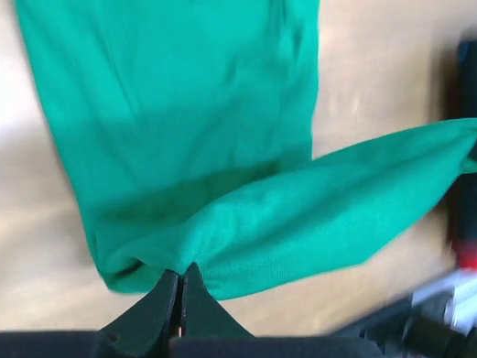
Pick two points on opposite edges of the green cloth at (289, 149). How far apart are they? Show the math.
Real size ≈ 26.2 cm
Opposite edges: (58, 149), (470, 149)
Size in pixels = 470 - 58 = 412 px
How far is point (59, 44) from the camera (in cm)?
23.4
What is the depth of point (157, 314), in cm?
9.0
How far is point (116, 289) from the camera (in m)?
0.268
